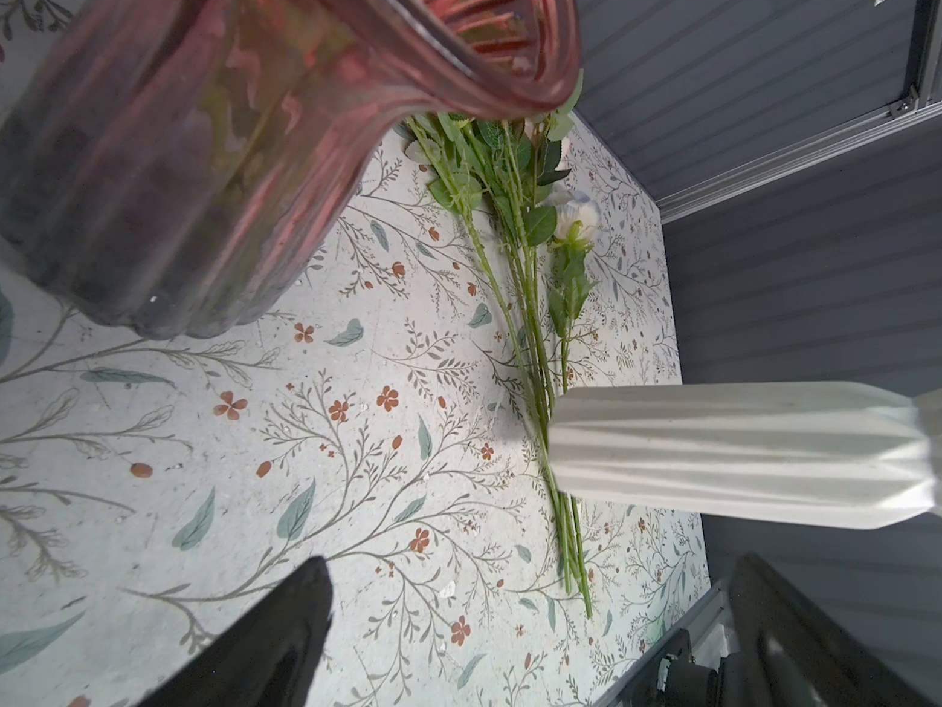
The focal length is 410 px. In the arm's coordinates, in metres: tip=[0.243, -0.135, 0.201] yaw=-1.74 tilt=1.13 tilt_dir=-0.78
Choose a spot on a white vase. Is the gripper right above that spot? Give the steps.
White vase: at (818, 453)
Going straight down, the gripper lands at: (237, 546)
Gap right in the image ~ 0.185 m
Gap up in the image ~ 0.041 m
Image right, in the arm's axes = (cos(yaw), sin(yaw)) = (cos(-1.74), sin(-1.74)) = (-0.168, -0.986)
Image up, in the arm's axes = (-sin(yaw), cos(yaw)) = (0.986, -0.168)
Move = gap right * image right + gap up * image up = 0.185 * (-0.168, -0.986) + 0.041 * (0.986, -0.168) = (0.009, -0.189) m
Target = tip + move = (0.243, -0.135) + (0.009, -0.189) = (0.252, -0.324) m
Length of the move = sqrt(0.009**2 + (-0.189)**2) = 0.189 m
Lined up (within 0.02 m)? 0.189 >= 0.02, so no
